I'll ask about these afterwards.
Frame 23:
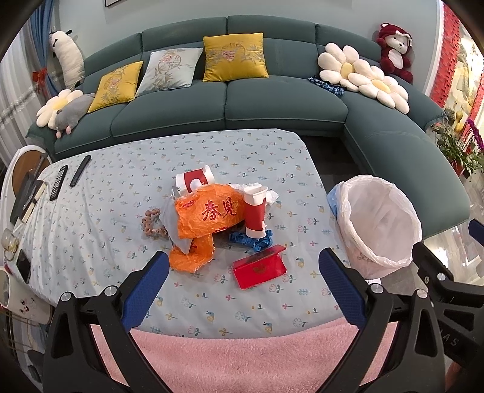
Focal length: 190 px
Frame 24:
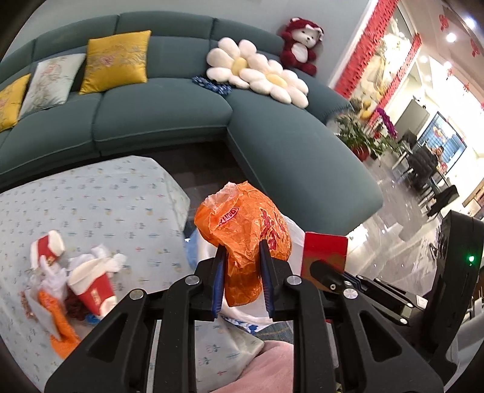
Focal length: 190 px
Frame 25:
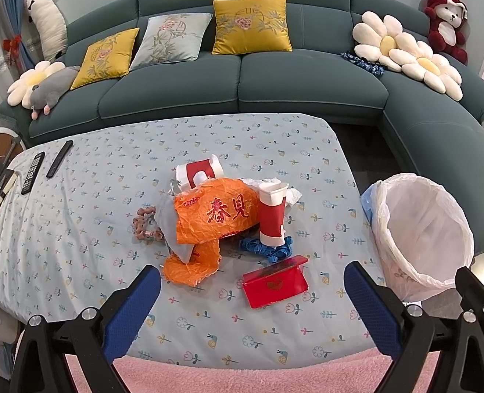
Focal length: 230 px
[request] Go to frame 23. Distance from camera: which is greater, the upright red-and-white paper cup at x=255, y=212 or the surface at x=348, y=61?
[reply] surface at x=348, y=61
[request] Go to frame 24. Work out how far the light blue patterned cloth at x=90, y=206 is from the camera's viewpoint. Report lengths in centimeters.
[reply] 31.3
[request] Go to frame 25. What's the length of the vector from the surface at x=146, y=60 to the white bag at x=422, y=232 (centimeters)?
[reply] 140.5
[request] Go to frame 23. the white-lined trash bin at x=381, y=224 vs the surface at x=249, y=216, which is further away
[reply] white-lined trash bin at x=381, y=224
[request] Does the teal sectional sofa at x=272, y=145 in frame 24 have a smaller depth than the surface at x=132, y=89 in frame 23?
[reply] Yes
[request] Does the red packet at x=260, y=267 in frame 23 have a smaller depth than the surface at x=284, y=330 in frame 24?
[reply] Yes
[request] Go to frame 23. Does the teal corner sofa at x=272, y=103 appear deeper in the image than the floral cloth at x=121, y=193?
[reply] Yes
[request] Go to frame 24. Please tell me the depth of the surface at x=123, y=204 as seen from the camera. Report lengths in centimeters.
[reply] 34.9
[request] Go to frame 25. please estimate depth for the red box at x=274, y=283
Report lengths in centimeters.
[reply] 30.7
